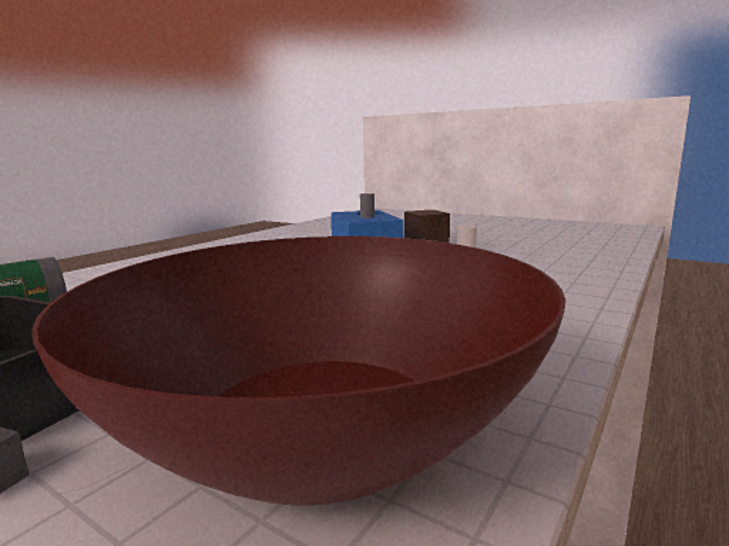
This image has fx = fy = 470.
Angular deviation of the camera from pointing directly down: 75 degrees
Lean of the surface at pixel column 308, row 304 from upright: 37 degrees
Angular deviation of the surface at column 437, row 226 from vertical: 0 degrees
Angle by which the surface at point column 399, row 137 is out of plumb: 0 degrees
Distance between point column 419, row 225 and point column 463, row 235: 2.9 inches
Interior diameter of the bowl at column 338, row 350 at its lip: 9.8 inches
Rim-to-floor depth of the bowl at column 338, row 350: 3.3 inches
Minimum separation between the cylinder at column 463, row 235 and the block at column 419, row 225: 1.4 inches
